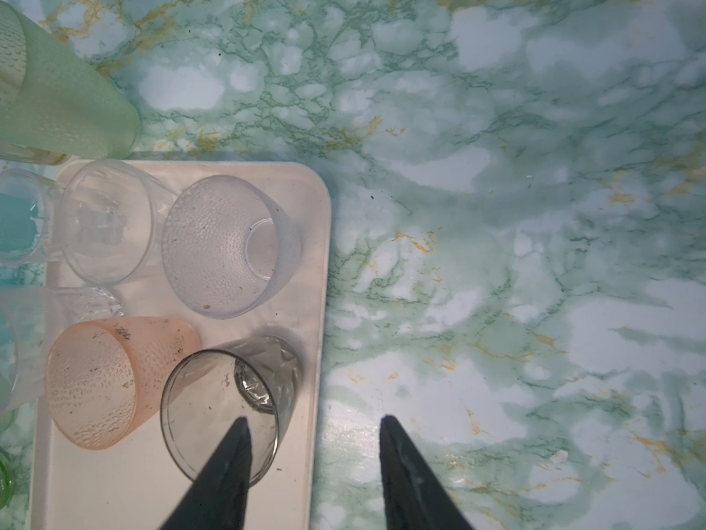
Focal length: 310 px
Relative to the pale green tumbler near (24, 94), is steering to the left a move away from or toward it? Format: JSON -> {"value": "toward"}
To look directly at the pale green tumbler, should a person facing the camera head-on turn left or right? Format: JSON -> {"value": "right"}
